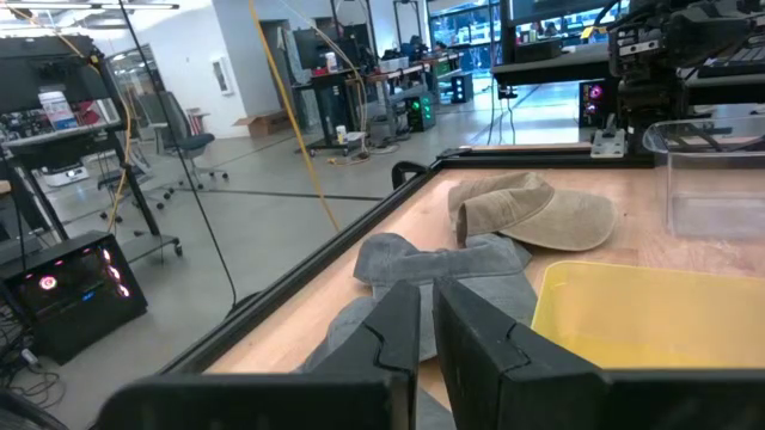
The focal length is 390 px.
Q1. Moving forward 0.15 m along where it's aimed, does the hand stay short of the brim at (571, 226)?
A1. Yes

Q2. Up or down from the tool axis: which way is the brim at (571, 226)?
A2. Down

